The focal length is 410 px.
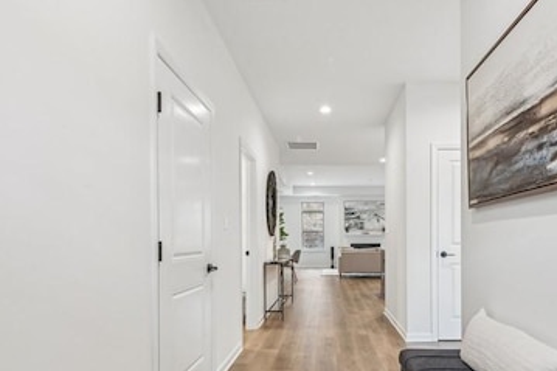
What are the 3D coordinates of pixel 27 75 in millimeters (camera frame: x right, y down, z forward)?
(-708, -300, 1327)

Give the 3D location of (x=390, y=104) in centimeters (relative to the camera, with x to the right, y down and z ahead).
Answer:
(139, -95, 506)

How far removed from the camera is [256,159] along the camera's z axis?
5092 mm

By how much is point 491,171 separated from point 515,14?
2.26 feet

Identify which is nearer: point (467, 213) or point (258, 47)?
point (467, 213)

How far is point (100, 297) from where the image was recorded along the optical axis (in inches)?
63.2

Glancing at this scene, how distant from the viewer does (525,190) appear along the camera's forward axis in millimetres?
1610

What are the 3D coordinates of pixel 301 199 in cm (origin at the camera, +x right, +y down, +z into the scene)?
(87, 55, 1396)

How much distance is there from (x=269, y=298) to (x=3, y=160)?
503 cm

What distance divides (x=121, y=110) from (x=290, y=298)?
574 cm

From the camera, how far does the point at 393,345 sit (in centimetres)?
385

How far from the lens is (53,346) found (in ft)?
4.33

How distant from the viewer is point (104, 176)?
1.71m

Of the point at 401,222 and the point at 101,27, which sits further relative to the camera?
the point at 401,222

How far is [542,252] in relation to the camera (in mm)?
1481

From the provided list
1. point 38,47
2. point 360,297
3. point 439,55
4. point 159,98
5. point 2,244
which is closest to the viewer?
point 2,244

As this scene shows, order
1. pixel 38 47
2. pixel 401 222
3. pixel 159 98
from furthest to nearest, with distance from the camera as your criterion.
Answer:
1. pixel 401 222
2. pixel 159 98
3. pixel 38 47

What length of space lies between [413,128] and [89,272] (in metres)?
3.52

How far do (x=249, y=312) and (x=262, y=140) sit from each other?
7.43 feet

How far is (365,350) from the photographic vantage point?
12.2 ft

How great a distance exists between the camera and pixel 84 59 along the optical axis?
1643 mm

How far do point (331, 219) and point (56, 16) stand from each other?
12832 mm
